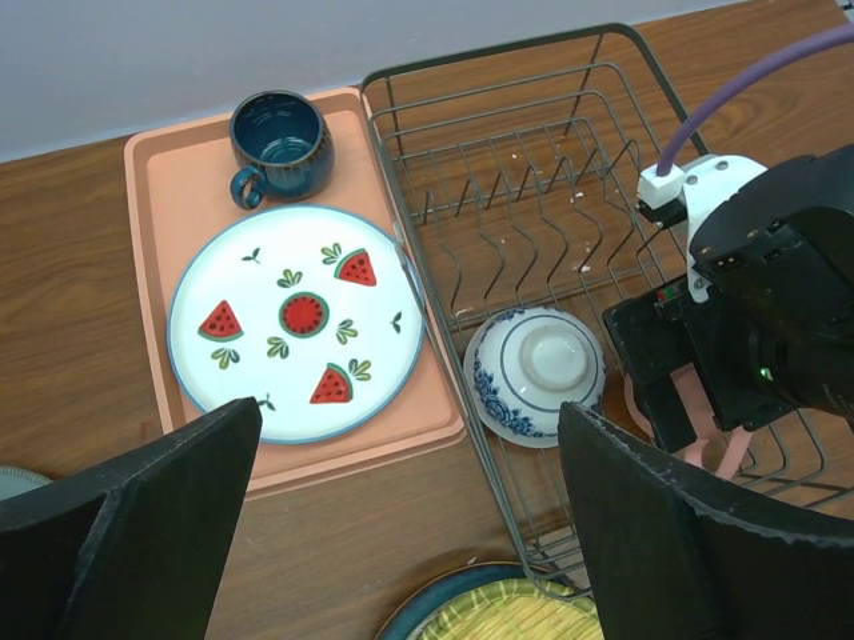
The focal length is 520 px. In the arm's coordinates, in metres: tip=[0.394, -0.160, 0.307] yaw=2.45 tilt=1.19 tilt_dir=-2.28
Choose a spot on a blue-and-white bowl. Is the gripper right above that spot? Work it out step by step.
Blue-and-white bowl: at (537, 375)
Spot straight below the gripper: (406, 476)
Offset right in the image ≈ 0.094 m
Offset up in the image ≈ 0.066 m
Image right, in the arm's axes = (cos(yaw), sin(yaw)) = (cos(2.45), sin(2.45)) = (-0.770, 0.638)
Image up, in the arm's axes = (-sin(yaw), cos(yaw)) = (-0.638, -0.770)
Move = offset right × image right + offset up × image up = 0.094 × (-0.770, 0.638) + 0.066 × (-0.638, -0.770) = (-0.114, 0.009) m
New position = tip + move = (0.394, -0.160) + (-0.114, 0.009) = (0.280, -0.151) m
Length of the move = √((-0.114)² + 0.009²) = 0.114 m
Lined up (within 0.02 m)? 0.114 ≥ 0.02, so no
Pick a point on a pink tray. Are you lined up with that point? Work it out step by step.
Pink tray: at (174, 174)
Spot straight below the gripper: (406, 476)
Offset right in the image ≈ -0.220 m
Offset up in the image ≈ 0.267 m
Image right, in the arm's axes = (cos(yaw), sin(yaw)) = (cos(2.45), sin(2.45)) = (-0.770, 0.638)
Image up, in the arm's axes = (-sin(yaw), cos(yaw)) = (-0.638, -0.770)
Move = offset right × image right + offset up × image up = -0.220 × (-0.770, 0.638) + 0.267 × (-0.638, -0.770) = (-0.001, -0.346) m
New position = tip + move = (0.394, -0.160) + (-0.001, -0.346) = (0.393, -0.506) m
Length of the move = √((-0.001)² + (-0.346)²) = 0.346 m
Lined up (within 0.02 m)? 0.346 ≥ 0.02, so no
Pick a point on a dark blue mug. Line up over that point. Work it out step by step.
Dark blue mug: at (278, 134)
Spot straight below the gripper: (406, 476)
Offset right in the image ≈ -0.121 m
Offset up in the image ≈ 0.293 m
Image right, in the arm's axes = (cos(yaw), sin(yaw)) = (cos(2.45), sin(2.45)) = (-0.770, 0.638)
Image up, in the arm's axes = (-sin(yaw), cos(yaw)) = (-0.638, -0.770)
Move = offset right × image right + offset up × image up = -0.121 × (-0.770, 0.638) + 0.293 × (-0.638, -0.770) = (-0.094, -0.303) m
New position = tip + move = (0.394, -0.160) + (-0.094, -0.303) = (0.300, -0.463) m
Length of the move = √((-0.094)² + (-0.303)²) = 0.317 m
Lined up before moving (within 0.02 m)? 0.317 ≥ 0.02, so no
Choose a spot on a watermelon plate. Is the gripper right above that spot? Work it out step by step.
Watermelon plate: at (296, 320)
Spot straight below the gripper: (406, 476)
Offset right in the image ≈ -0.093 m
Offset up in the image ≈ 0.123 m
Image right, in the arm's axes = (cos(yaw), sin(yaw)) = (cos(2.45), sin(2.45)) = (-0.770, 0.638)
Image up, in the arm's axes = (-sin(yaw), cos(yaw)) = (-0.638, -0.770)
Move = offset right × image right + offset up × image up = -0.093 × (-0.770, 0.638) + 0.123 × (-0.638, -0.770) = (-0.007, -0.154) m
New position = tip + move = (0.394, -0.160) + (-0.007, -0.154) = (0.387, -0.314) m
Length of the move = √((-0.007)² + (-0.154)²) = 0.154 m
Lined up (within 0.02 m)? 0.154 ≥ 0.02, so no
